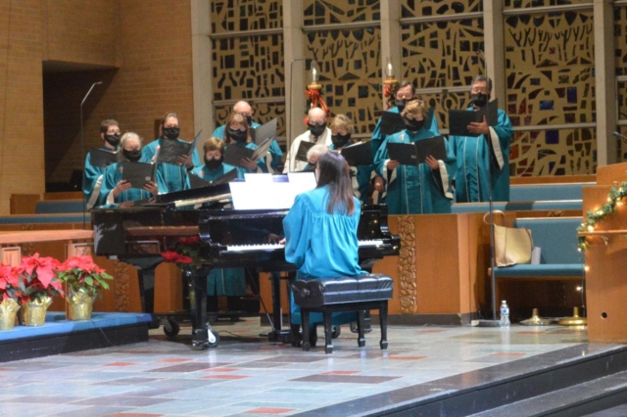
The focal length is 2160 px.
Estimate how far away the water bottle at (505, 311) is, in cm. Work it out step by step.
Opposite edges: (504, 299), (505, 326)
Physical size: about 21.6 cm
Size in pixels = sqrt((505 - 504)^2 + (326 - 299)^2) = 27 px
Distance from the camera = focal length * physical size / size in pixels = 2160 * 21.6 / 27 = 1728.0 cm
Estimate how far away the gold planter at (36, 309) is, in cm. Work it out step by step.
Opposite edges: (21, 305), (50, 305)
Physical size: about 19.6 cm
Size in pixels = 50 - 21 = 29 px
Distance from the camera = focal length * physical size / size in pixels = 2160 * 19.6 / 29 = 1459.9 cm
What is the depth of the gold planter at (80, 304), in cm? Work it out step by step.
Opposite edges: (80, 289), (80, 320)
Physical size: about 22.5 cm
Size in pixels = 320 - 289 = 31 px
Distance from the camera = focal length * physical size / size in pixels = 2160 * 22.5 / 31 = 1567.7 cm
